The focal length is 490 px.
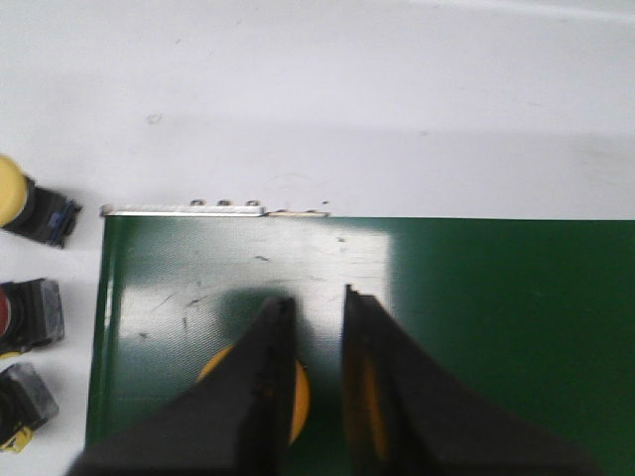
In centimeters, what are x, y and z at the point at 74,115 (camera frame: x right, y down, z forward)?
(-15.4, -6.4, 31.1)

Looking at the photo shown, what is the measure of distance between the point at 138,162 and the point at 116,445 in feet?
0.89

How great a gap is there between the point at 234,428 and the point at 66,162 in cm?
28.9

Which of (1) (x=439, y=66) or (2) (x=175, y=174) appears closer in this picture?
(2) (x=175, y=174)

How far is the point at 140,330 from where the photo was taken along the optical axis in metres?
0.23

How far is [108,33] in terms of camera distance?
1.057ft

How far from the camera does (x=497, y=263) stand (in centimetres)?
24.9

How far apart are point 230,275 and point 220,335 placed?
0.03 metres

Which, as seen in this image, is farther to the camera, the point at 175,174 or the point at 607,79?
the point at 607,79

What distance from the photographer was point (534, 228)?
25.4 cm

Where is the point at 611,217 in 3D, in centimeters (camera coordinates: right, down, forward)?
(20.0, 0.1, 33.5)

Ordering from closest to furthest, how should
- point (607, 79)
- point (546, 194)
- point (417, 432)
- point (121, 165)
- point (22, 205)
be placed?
point (417, 432) → point (22, 205) → point (121, 165) → point (546, 194) → point (607, 79)

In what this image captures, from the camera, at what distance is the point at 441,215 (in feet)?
1.06

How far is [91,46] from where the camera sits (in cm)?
31.9

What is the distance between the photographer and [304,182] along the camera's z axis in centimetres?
31.8

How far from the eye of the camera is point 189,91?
0.32 meters

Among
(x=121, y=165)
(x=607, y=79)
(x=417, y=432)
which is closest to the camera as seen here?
(x=417, y=432)

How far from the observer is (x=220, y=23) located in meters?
0.33

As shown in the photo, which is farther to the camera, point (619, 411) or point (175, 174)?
point (175, 174)

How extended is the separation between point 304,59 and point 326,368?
0.21 m

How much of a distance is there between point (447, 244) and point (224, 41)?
20.2cm

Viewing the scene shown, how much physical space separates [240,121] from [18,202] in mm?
139

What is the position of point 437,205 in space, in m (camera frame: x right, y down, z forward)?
(0.079, -0.007, 0.323)
